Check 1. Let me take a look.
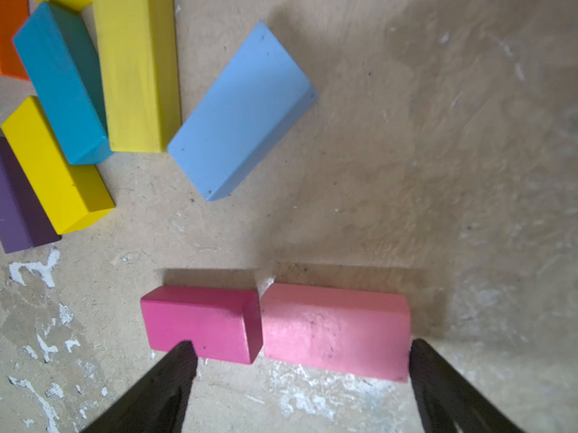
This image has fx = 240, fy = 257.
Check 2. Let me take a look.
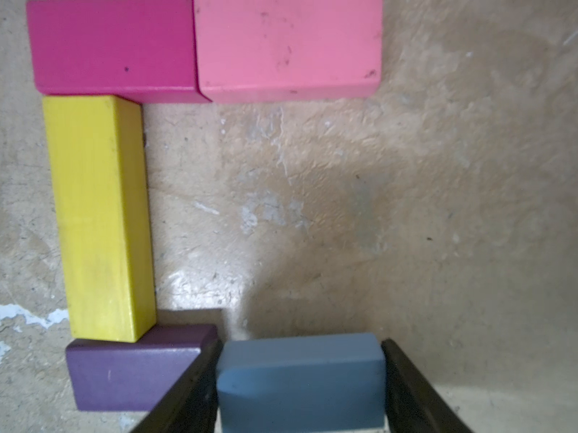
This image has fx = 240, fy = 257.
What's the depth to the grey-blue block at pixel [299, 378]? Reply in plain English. The range from the camera to the grey-blue block at pixel [299, 378] is 0.080 m.
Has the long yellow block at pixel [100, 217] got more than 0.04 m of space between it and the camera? yes
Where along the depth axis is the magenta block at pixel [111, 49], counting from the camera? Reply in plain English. The distance from the camera to the magenta block at pixel [111, 49] is 0.085 m.
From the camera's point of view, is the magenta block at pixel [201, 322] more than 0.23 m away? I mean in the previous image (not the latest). no
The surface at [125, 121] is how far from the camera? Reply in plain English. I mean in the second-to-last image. From the lens, the surface at [125, 121] is about 0.111 m away.
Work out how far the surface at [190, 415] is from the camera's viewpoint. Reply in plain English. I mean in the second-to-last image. The camera sees the surface at [190, 415] at a depth of 0.157 m.
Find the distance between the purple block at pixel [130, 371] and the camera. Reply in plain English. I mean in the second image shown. Along the camera's viewing axis, the purple block at pixel [130, 371] is 0.104 m out.
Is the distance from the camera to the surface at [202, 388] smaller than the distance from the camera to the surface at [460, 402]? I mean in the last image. yes
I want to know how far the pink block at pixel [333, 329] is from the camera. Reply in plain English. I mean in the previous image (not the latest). As far as I can tell, the pink block at pixel [333, 329] is 0.094 m from the camera.
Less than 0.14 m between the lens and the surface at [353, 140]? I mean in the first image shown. yes
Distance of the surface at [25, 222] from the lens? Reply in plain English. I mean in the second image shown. The z-distance from the camera to the surface at [25, 222] is 0.117 m.
